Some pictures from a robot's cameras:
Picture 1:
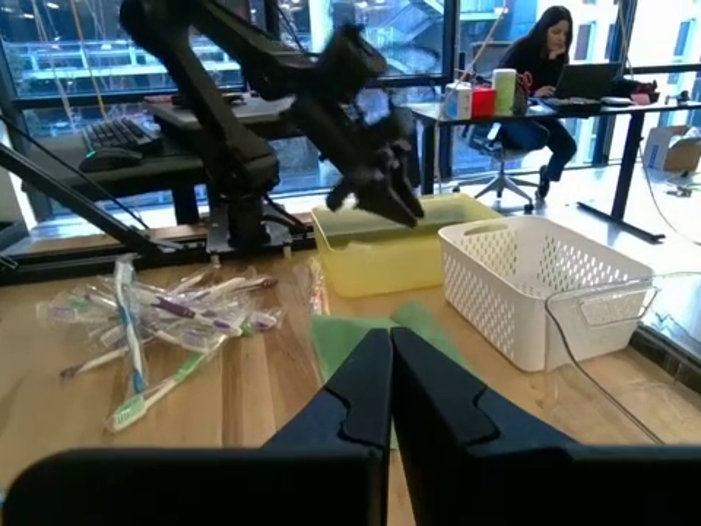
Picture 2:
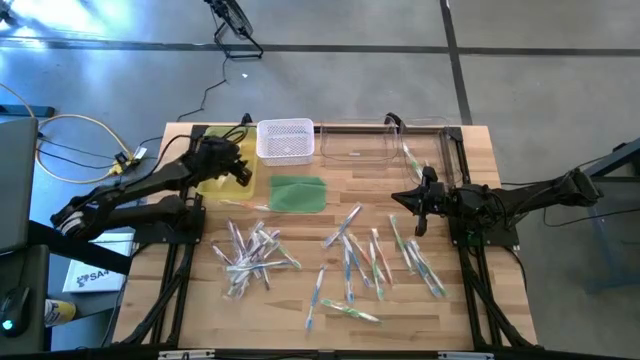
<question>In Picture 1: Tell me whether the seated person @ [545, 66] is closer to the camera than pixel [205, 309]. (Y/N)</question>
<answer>N</answer>
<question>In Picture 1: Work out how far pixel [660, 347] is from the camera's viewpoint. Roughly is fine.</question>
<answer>44 cm</answer>
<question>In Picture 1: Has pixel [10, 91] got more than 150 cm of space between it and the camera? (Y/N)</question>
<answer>Y</answer>
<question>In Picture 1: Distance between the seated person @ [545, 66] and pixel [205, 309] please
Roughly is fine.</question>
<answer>297 cm</answer>
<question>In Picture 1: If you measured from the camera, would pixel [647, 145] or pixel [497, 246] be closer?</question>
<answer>pixel [497, 246]</answer>
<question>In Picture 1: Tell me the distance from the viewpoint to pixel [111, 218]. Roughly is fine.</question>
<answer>66 cm</answer>
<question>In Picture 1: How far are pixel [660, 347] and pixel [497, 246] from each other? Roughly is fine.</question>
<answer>21 cm</answer>
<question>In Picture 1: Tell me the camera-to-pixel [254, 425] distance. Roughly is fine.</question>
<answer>39 cm</answer>
